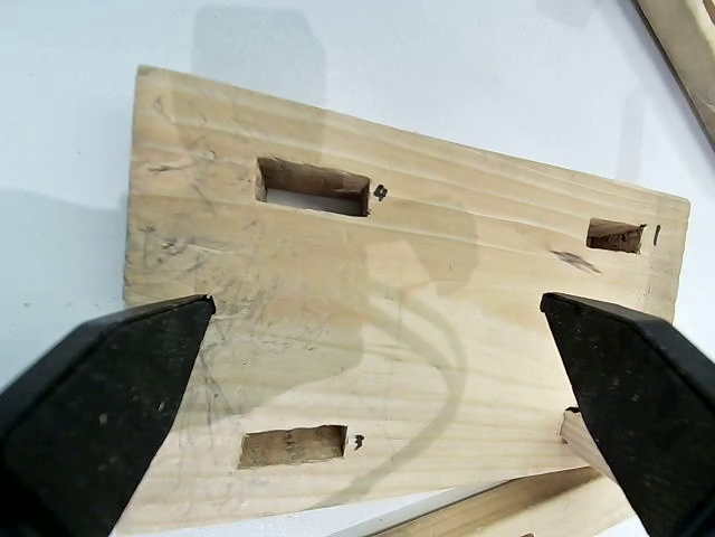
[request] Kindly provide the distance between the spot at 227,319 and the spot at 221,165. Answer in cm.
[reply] 4.7 centimeters
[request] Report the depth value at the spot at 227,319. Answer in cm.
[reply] 10.6 centimeters
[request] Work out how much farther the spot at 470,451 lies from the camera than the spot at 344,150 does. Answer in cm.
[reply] 2.7 centimeters
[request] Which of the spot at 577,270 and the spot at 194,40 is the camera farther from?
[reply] The spot at 577,270
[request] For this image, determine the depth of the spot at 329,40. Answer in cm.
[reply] 13.6 centimeters
